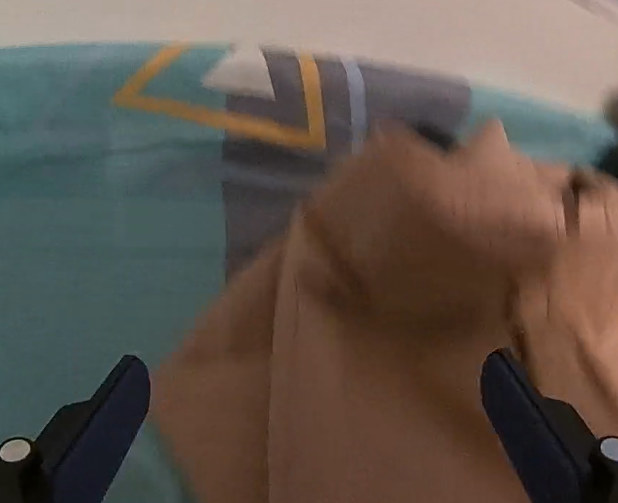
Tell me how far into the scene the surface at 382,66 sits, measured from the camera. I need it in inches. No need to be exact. 11 in
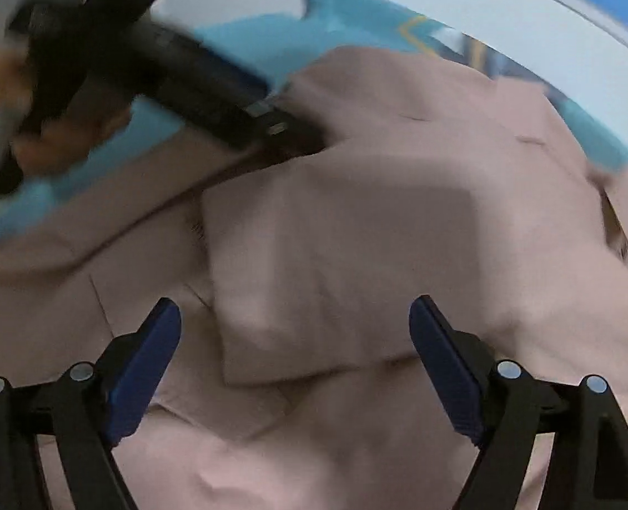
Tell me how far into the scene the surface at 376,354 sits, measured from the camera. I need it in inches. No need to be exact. 6 in
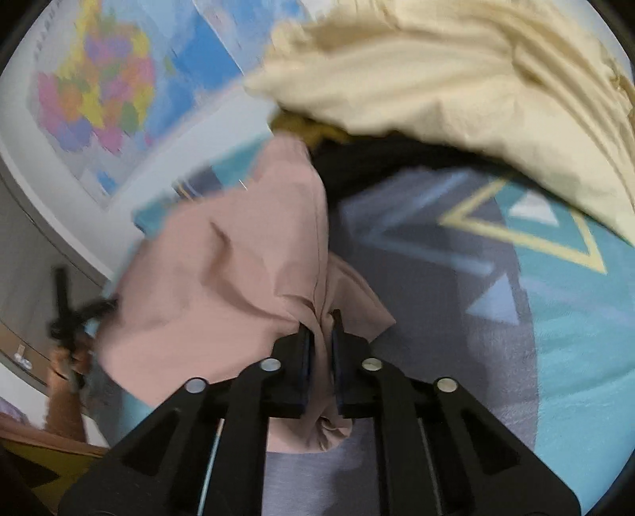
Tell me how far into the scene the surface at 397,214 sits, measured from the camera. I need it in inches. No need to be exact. 7 in
